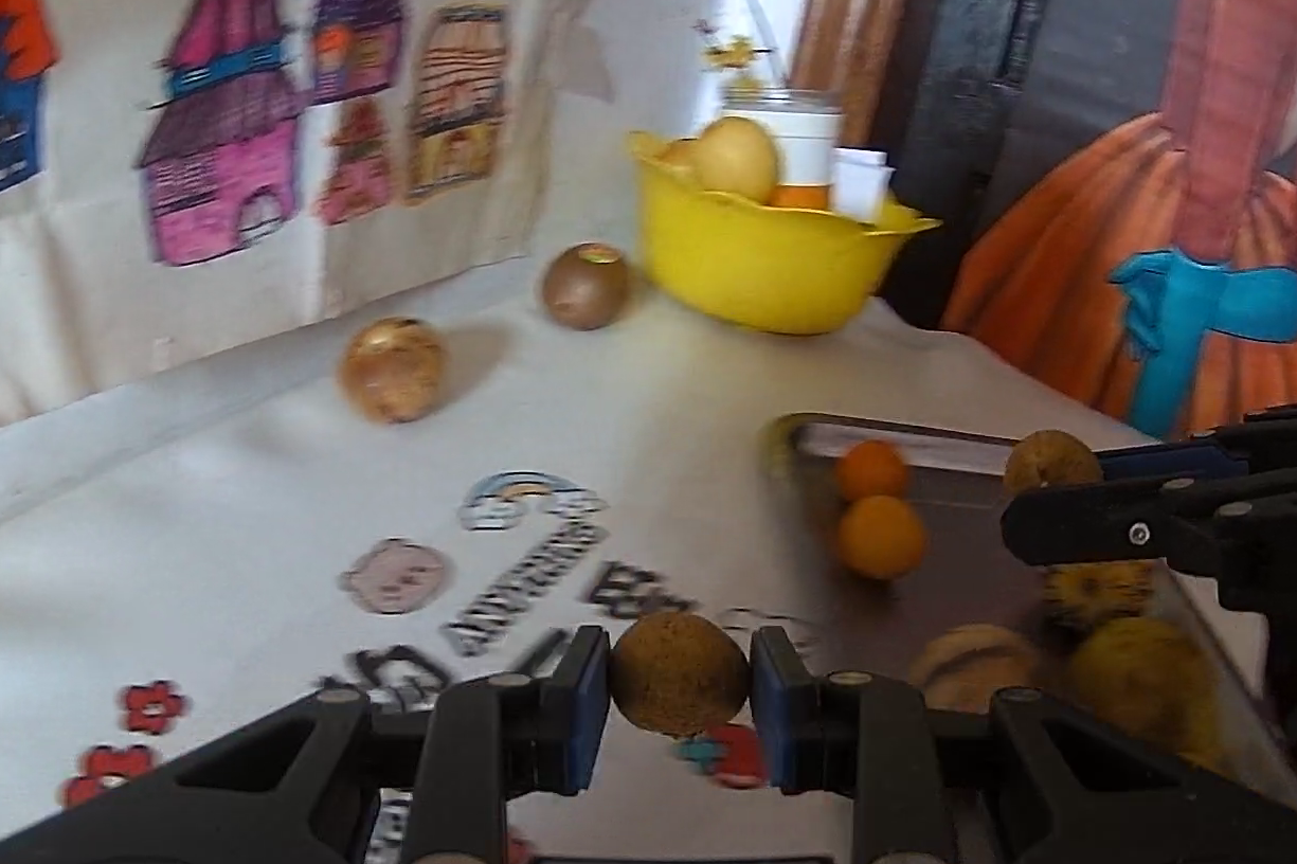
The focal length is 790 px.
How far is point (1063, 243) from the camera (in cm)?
74.9
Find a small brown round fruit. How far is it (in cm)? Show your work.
Pixel: (673, 670)
Edges: (679, 612), (679, 736)
Span in pixels = 736 - 612 = 124 px
Actual span: about 2.4 cm
Distance = focal length * actual span / span in pixels = 790 * 2.4 / 124 = 15.3 cm
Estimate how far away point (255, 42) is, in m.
0.239
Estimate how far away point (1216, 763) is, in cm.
21.2
